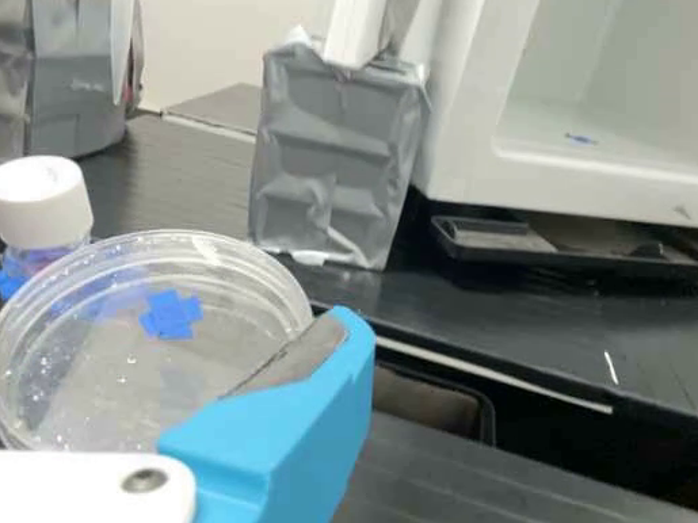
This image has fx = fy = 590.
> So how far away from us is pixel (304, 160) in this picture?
around 33.6 centimeters
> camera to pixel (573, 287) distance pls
around 39.6 centimeters
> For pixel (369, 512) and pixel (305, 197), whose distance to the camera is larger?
pixel (305, 197)
